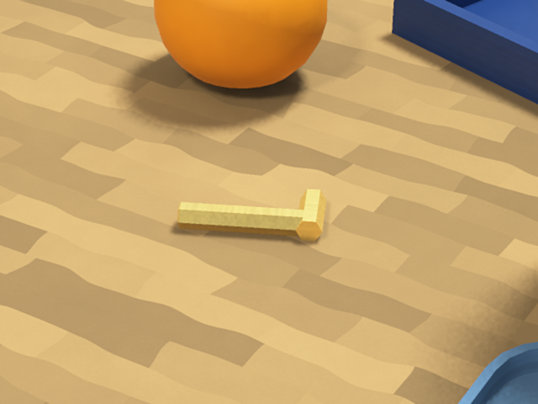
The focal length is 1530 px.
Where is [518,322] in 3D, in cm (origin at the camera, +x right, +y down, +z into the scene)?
(7.6, 3.7, 46.6)

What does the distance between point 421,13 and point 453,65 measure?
0.025m

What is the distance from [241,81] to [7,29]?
0.119m

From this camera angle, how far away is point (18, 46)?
61.8 cm

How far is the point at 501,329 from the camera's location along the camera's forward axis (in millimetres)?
463

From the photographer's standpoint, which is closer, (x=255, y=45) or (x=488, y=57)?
(x=255, y=45)

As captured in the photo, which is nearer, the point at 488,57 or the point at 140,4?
the point at 488,57

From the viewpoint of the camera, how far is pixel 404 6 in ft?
2.036

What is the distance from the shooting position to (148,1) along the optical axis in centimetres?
65.6

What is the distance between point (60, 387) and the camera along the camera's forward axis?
0.437 meters

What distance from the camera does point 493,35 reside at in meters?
0.587

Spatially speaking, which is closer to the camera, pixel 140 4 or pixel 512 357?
pixel 512 357

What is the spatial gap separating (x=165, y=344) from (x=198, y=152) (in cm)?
11.2

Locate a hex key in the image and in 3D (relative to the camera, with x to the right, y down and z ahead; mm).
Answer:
(258, 217), at (-3, 5, 501)

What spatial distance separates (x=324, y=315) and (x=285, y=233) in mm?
45

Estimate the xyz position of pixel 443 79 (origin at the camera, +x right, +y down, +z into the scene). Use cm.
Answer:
(6.8, -4.8, 59.8)

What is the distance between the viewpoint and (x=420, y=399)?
1.427 ft

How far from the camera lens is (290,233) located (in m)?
0.503
